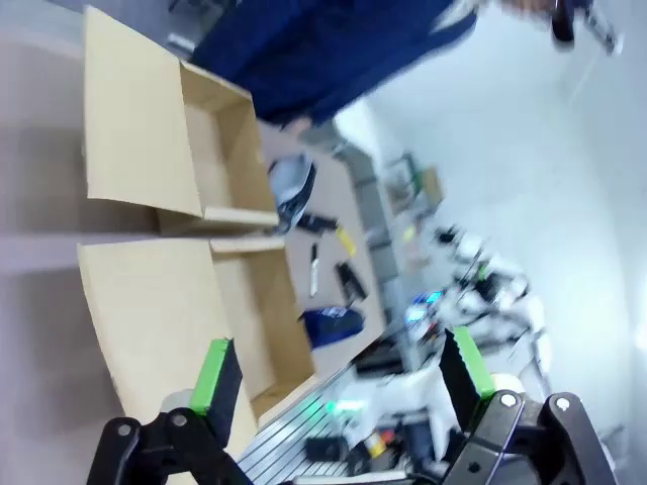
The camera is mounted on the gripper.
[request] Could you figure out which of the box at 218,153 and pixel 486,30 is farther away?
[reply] pixel 486,30
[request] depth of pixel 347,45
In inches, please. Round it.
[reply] 28
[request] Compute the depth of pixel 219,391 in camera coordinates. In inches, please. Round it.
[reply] 4
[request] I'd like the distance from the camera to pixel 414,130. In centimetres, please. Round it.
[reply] 340
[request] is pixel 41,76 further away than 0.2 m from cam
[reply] Yes.
